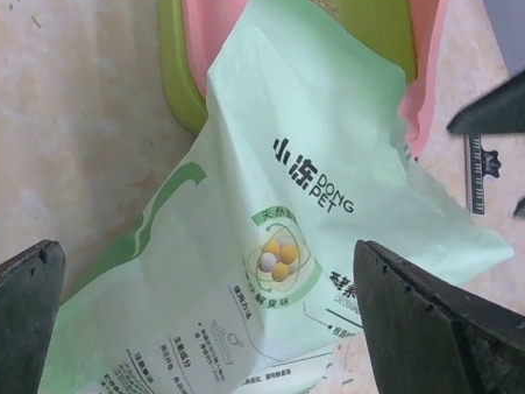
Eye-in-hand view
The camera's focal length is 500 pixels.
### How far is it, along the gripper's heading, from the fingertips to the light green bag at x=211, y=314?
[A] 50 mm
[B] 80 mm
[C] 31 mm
[C] 31 mm

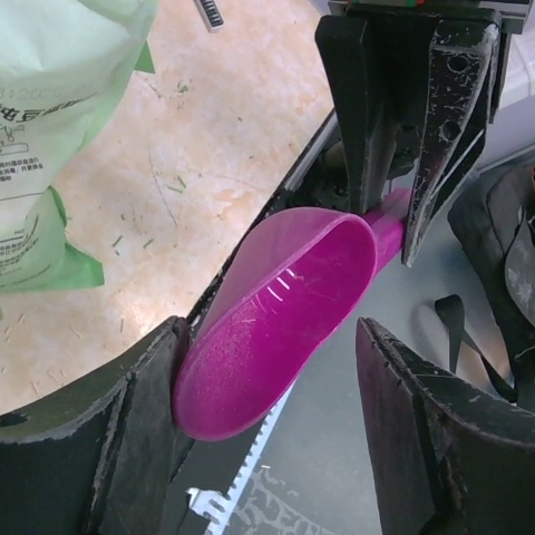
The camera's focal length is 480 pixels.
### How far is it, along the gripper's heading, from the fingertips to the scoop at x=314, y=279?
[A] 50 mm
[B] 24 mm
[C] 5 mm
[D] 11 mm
[A] 50 mm

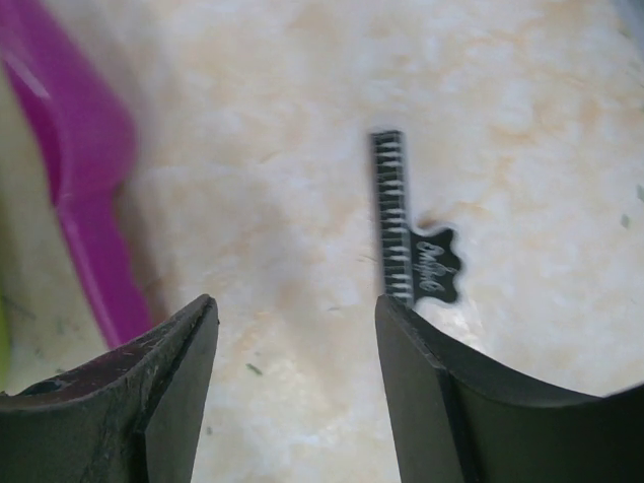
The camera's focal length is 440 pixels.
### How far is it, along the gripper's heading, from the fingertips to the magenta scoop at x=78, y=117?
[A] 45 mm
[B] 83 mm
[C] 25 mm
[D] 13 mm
[B] 83 mm

